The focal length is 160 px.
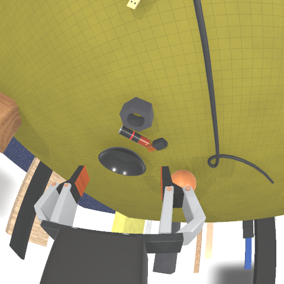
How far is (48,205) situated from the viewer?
4.58 inches

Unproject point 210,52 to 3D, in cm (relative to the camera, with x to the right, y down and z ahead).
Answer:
(6.5, -8.9, 12.9)

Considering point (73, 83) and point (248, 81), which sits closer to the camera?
point (248, 81)

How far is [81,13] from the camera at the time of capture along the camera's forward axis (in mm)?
118

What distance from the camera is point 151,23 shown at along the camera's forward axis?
120 mm

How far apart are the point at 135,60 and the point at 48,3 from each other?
12.7 centimetres

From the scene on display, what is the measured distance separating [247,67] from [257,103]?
55 millimetres

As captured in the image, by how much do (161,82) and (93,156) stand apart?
24.4cm

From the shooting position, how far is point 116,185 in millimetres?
475

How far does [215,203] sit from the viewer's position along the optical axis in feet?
1.547

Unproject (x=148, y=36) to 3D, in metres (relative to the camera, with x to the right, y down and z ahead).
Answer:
(0.003, -0.102, 0.132)

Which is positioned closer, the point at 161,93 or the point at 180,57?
the point at 180,57

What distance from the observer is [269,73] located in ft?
0.397

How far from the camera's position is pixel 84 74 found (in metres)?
0.182

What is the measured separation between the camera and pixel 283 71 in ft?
0.369

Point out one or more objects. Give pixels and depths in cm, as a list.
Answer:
- ball (184, 178): 28.3 cm
- nut (135, 119): 21.8 cm
- battery (134, 136): 24.3 cm
- plug (157, 145): 24.7 cm
- bowl (122, 161): 33.0 cm

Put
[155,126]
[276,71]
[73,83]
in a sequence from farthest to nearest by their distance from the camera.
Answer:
[155,126]
[73,83]
[276,71]

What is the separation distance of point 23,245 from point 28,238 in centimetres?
9.2
